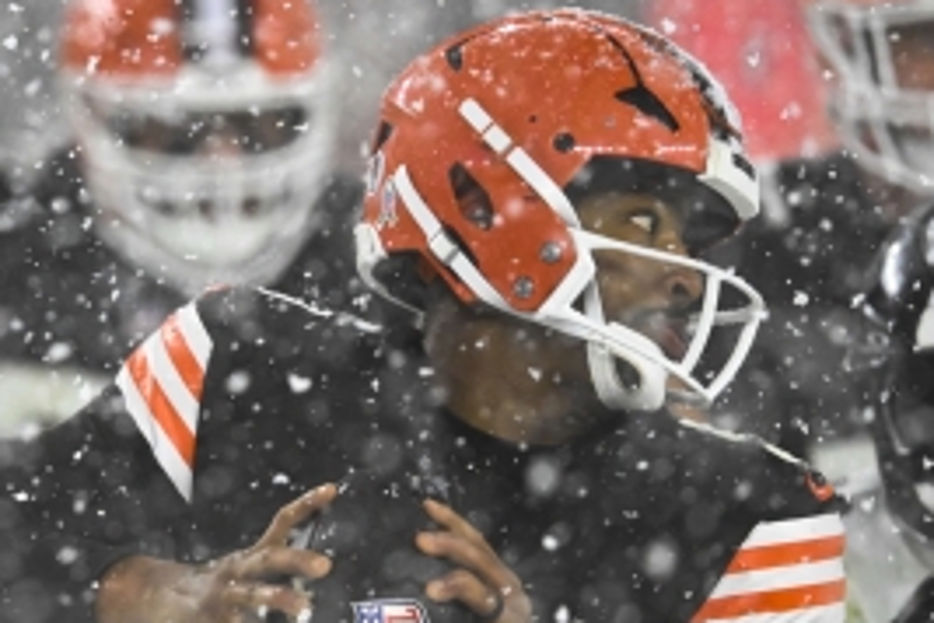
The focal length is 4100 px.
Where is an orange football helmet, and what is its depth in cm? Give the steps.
Position in the image: (526, 169)
Edges: (393, 82), (757, 320)
Apparent size = sqrt((757 - 393)^2 + (320 - 82)^2) = 435 px
Actual size ≈ 32.0 cm
Depth = focal length * actual size / apparent size = 4100 * 32.0 / 435 = 301.6 cm
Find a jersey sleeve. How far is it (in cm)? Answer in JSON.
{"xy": [47, 505], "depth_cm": 312.0}
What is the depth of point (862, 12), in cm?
327.9
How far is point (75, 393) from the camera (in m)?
3.17
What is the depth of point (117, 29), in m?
3.17
